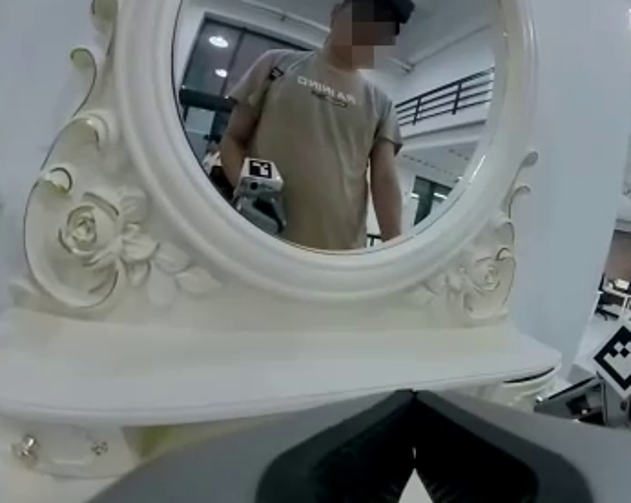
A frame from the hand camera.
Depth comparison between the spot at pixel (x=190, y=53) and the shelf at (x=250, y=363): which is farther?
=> I think the spot at pixel (x=190, y=53).
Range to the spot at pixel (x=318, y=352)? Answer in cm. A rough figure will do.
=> Maybe 30 centimetres.
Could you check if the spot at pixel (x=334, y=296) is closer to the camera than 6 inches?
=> Nope.
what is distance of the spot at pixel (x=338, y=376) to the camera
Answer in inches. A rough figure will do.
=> Roughly 10 inches.
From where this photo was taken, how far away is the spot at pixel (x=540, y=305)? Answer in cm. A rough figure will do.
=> 47 centimetres, roughly.
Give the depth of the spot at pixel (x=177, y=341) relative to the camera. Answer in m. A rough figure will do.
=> It's 0.29 metres away.
